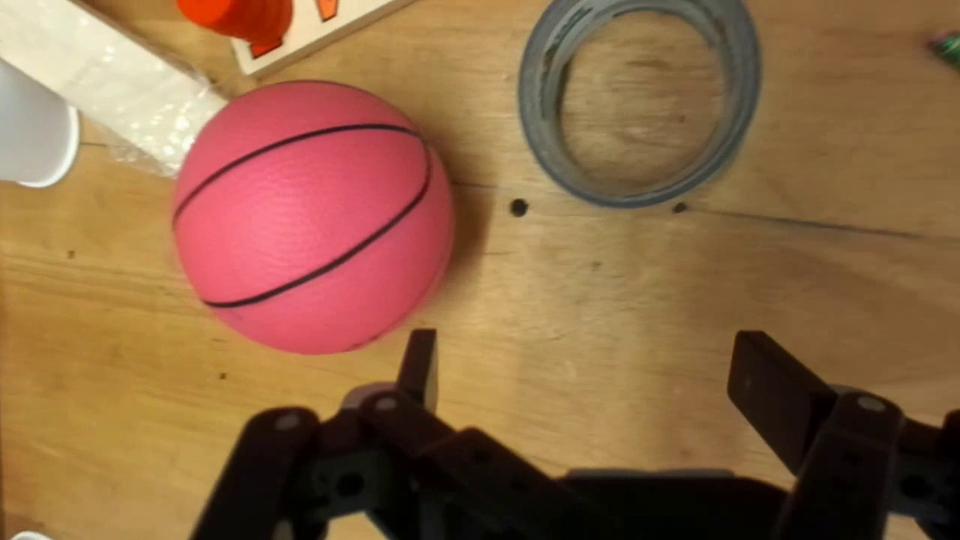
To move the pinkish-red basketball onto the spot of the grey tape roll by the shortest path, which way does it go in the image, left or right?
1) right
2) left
1)
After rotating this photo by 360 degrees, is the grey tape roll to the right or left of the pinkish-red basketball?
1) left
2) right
2)
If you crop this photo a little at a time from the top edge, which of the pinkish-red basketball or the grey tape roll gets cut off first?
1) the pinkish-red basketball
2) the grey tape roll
2)
